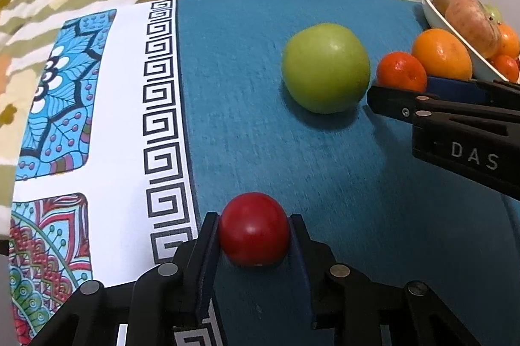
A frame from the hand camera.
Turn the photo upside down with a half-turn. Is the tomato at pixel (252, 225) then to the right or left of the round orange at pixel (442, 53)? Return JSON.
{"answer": "right"}
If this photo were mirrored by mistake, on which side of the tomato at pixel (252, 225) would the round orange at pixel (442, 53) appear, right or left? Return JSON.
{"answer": "left"}
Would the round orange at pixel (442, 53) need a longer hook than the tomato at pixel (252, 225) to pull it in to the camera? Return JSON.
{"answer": "yes"}
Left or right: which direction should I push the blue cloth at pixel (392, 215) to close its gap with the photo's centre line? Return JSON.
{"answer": "left"}
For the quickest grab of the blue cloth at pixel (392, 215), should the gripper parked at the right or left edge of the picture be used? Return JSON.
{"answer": "right"}
